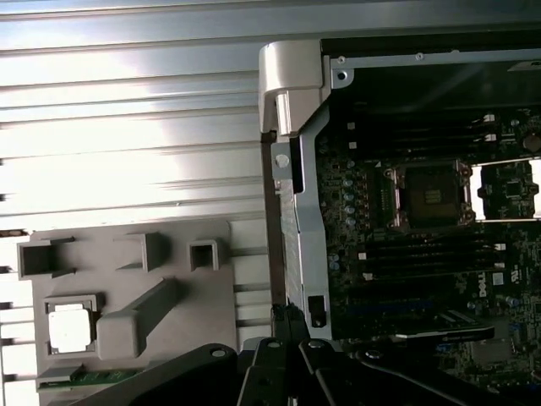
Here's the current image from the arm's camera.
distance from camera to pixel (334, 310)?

35.8 centimetres

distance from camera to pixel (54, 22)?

37.1 centimetres

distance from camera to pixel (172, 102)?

37.2 centimetres

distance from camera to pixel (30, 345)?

36.8 centimetres

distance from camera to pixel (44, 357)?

36.0 centimetres

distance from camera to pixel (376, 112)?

35.2 centimetres

